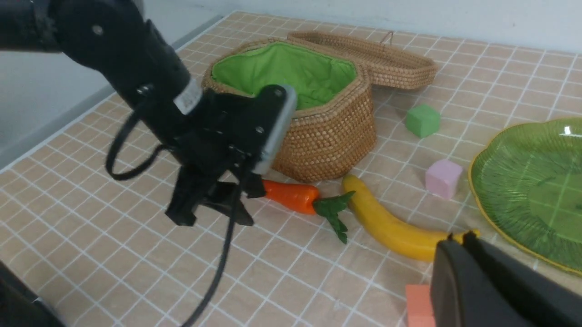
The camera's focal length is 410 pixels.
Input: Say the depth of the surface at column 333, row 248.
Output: 52.6 centimetres
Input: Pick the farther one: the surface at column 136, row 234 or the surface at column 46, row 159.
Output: the surface at column 46, row 159
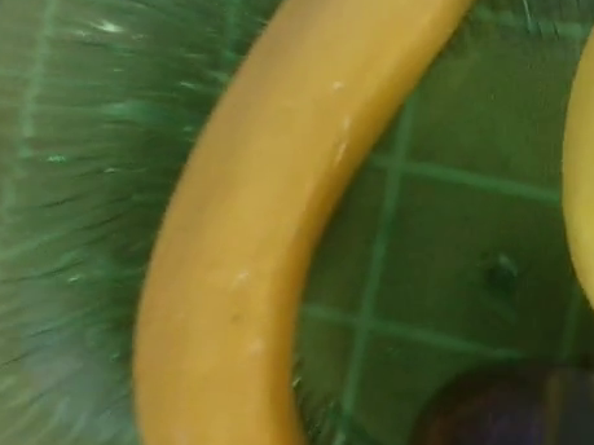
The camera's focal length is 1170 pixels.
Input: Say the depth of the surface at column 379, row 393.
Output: 28.0 centimetres
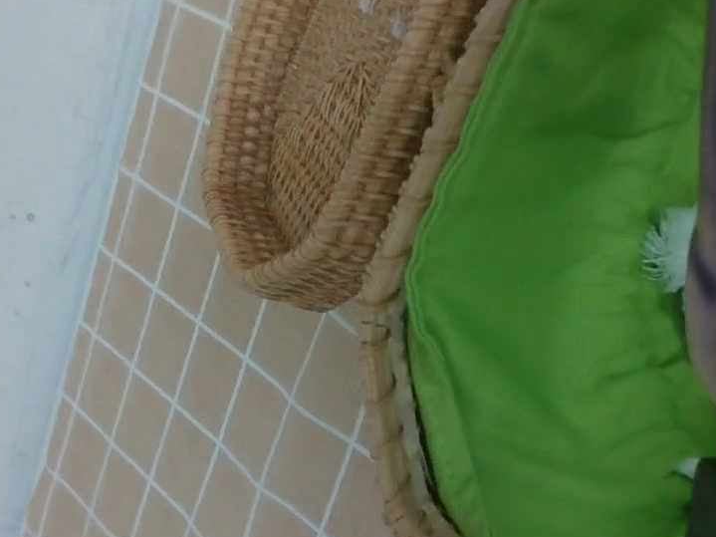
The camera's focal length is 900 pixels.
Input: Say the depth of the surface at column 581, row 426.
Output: 23.6 centimetres
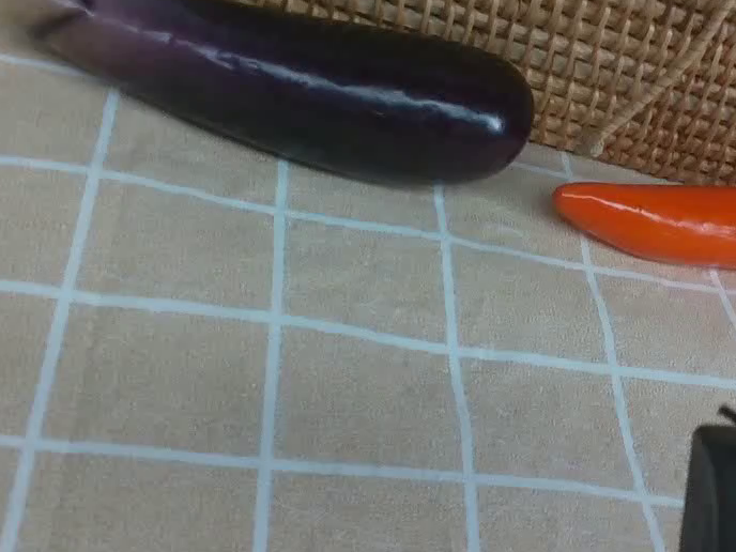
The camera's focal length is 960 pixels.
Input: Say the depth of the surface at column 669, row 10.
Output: 28.3 centimetres
